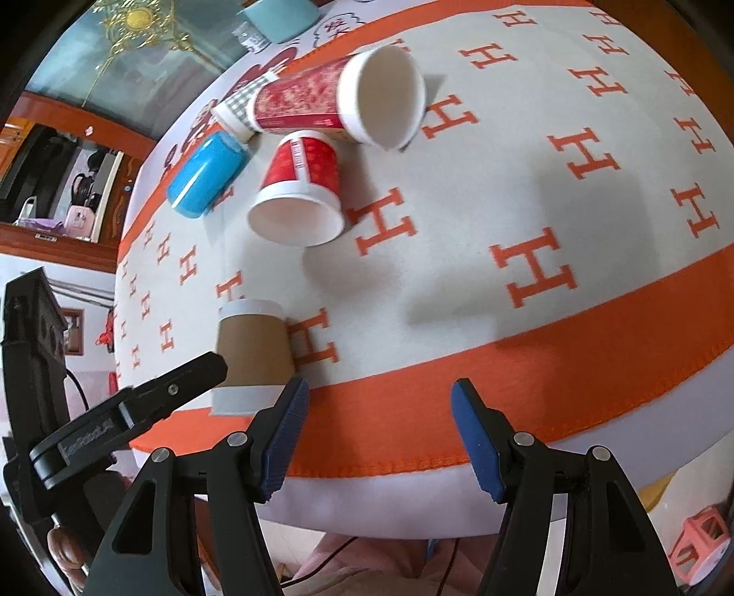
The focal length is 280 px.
Query: Relative to the camera, is the spot at (326, 477) farther off than the spot at (218, 159)?
[A] Yes [B] No
Result: B
Query: The spot at (462, 385) or the spot at (404, 290): which one is farther away from the camera?
[A] the spot at (462, 385) [B] the spot at (404, 290)
Result: B
Query: Tell me how far into the scene the spot at (343, 505) sits, measured from the camera.
[A] 8.0 inches [B] 20.0 inches [C] 12.6 inches
Result: A
Query: How far off is the spot at (335, 516) from the spot at (404, 290)?
[A] 12.6 inches [B] 19.5 inches [C] 8.2 inches
Result: C
Query: I'd like the distance from the camera to the spot at (364, 216).
[A] 57.7 inches [B] 8.5 inches [C] 30.4 inches [D] 16.1 inches
Result: B
Query: What distance is the spot at (335, 516) from the camera at?
[A] 5.1 inches [B] 8.1 inches
Result: B
